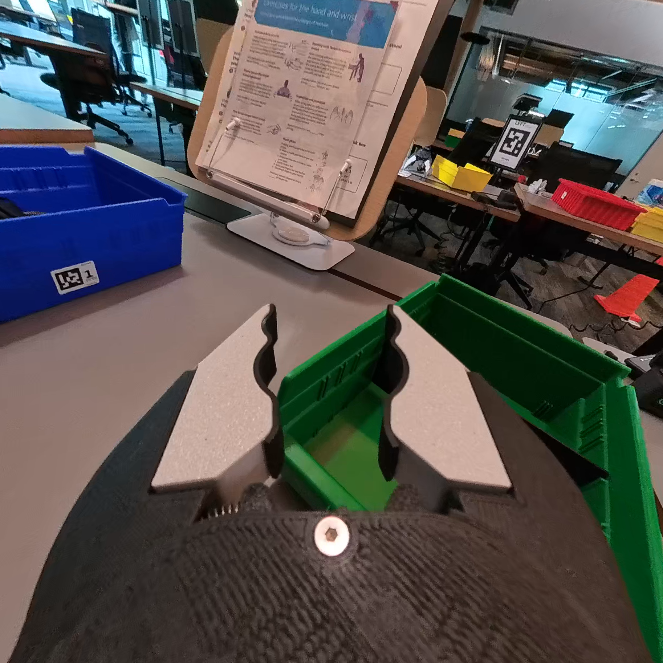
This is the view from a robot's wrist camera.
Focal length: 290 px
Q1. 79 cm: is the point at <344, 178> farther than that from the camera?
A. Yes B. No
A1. B

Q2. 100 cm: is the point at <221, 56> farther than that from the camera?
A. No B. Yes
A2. A

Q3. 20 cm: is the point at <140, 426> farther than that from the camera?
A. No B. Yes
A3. A

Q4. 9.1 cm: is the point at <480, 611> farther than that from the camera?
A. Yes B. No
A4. B

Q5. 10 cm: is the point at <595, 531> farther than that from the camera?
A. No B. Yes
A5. A

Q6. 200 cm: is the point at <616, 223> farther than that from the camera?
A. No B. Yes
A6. A

